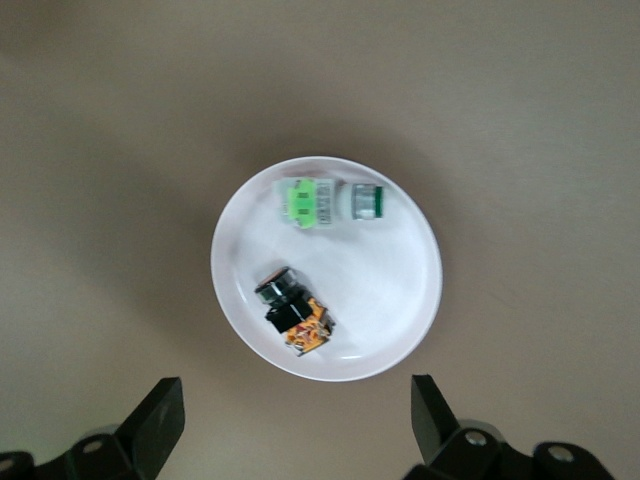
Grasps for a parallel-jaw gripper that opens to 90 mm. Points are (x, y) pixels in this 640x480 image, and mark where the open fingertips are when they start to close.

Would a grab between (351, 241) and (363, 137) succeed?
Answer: Yes

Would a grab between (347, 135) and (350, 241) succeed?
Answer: Yes

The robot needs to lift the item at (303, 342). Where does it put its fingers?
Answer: [[348, 245], [368, 139]]

